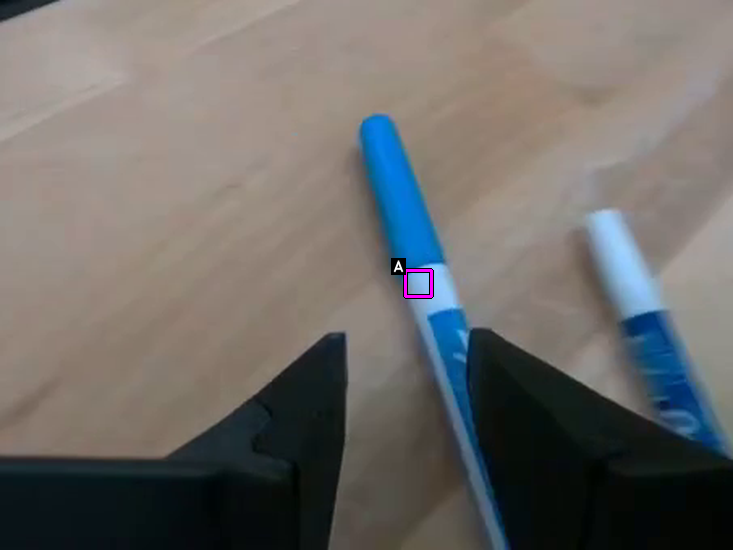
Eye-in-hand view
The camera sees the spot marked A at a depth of eleven centimetres.
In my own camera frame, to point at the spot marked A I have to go up.
